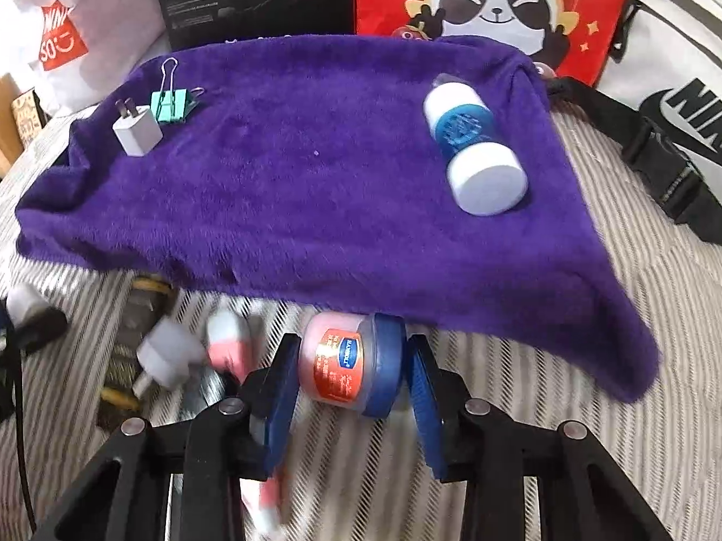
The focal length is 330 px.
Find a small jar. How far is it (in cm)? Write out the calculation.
Position in the image: (349, 353)
Edge pixels: (347, 408), (355, 314)
Size in pixels = √((355 − 347)² + (408 − 314)²) = 94 px
Physical size ≈ 3.2 cm
Depth = focal length × physical size / size in pixels = 330 × 3.2 / 94 = 11.2 cm
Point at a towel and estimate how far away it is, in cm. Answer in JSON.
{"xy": [300, 185], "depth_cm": 17.0}
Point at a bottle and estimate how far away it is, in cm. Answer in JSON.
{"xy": [487, 178], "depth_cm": 13.5}
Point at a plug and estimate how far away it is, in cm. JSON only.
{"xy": [138, 134], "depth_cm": 18.4}
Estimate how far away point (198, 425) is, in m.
0.066
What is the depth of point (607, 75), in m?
0.203
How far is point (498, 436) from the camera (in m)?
0.063
